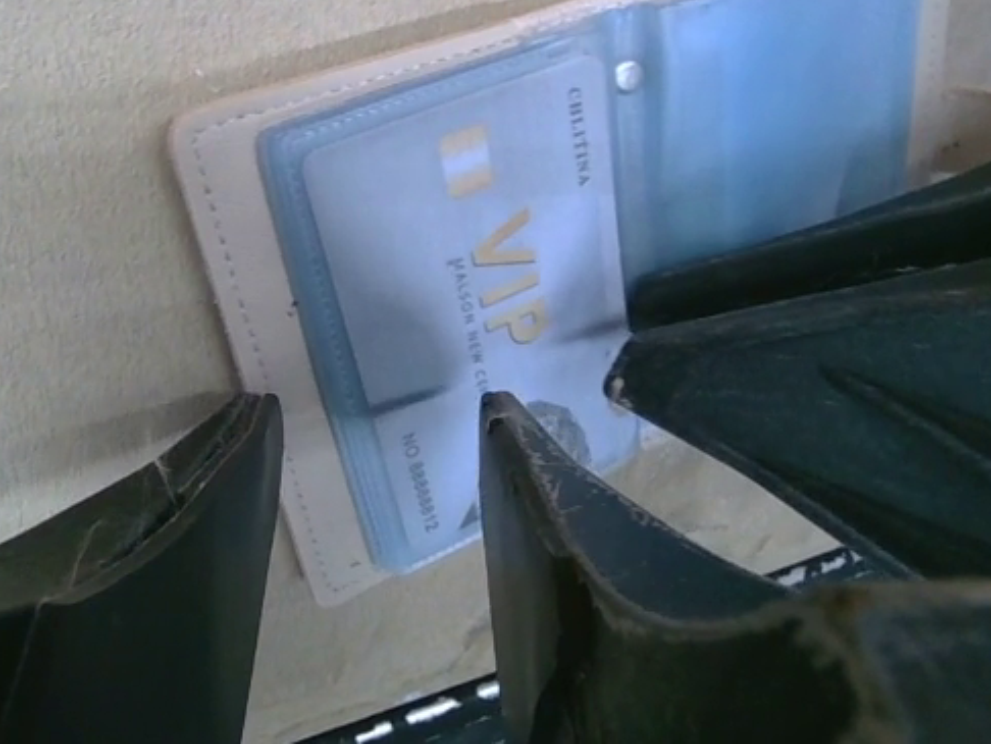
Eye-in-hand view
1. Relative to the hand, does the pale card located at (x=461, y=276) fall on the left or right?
To reach the pale card located at (x=461, y=276), the hand has to go right.
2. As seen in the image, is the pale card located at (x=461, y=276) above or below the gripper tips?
In the image, the pale card located at (x=461, y=276) is above the gripper tips.
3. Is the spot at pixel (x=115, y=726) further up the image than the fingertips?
No.
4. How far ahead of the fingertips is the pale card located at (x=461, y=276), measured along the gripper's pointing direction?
The forward offset of the pale card located at (x=461, y=276) from the gripper's fingertips along the approach axis is 2.6 cm.
